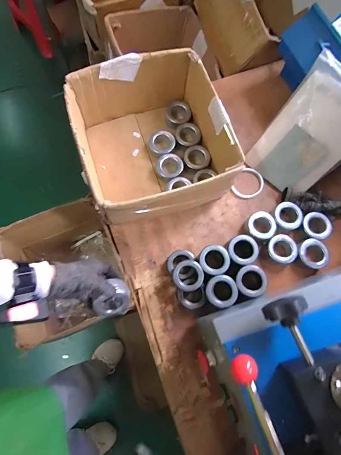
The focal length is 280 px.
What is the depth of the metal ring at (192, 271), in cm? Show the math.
Edges: (187, 259), (187, 292)
Physical size ≈ 7.4 cm
Size in pixels = 292 - 259 = 33 px
Distance = focal length · physical size / size in pixels = 280 · 7.4 / 33 = 62.8 cm
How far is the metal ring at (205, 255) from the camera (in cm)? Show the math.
Edges: (198, 260), (230, 260)
Physical size ≈ 7.3 cm
Size in pixels = 230 - 198 = 32 px
Distance = focal length · physical size / size in pixels = 280 · 7.3 / 32 = 63.9 cm
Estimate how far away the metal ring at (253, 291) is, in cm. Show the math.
Edges: (251, 264), (251, 298)
Physical size ≈ 7.5 cm
Size in pixels = 298 - 264 = 34 px
Distance = focal length · physical size / size in pixels = 280 · 7.5 / 34 = 61.8 cm
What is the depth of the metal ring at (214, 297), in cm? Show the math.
Edges: (221, 274), (221, 309)
Physical size ≈ 7.5 cm
Size in pixels = 309 - 274 = 35 px
Distance = focal length · physical size / size in pixels = 280 · 7.5 / 35 = 60.0 cm
